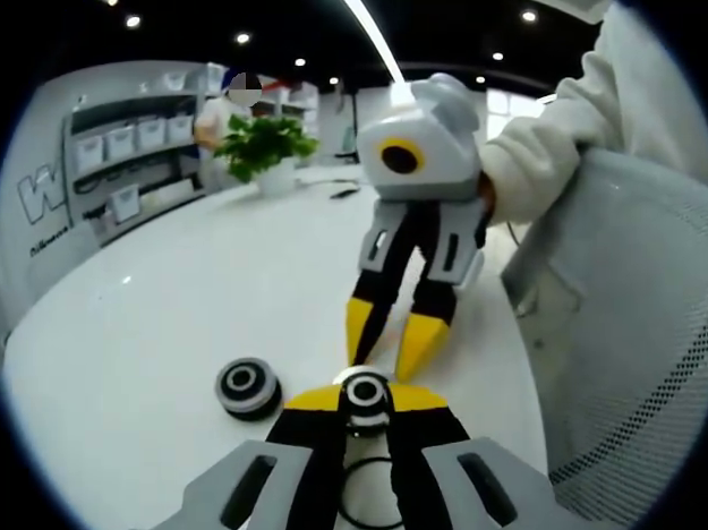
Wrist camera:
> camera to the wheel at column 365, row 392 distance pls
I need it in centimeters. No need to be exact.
12
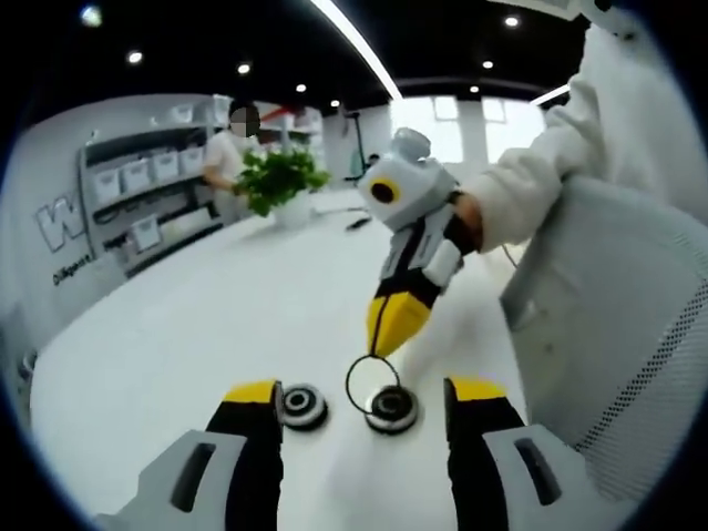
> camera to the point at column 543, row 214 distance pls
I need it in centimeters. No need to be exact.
20
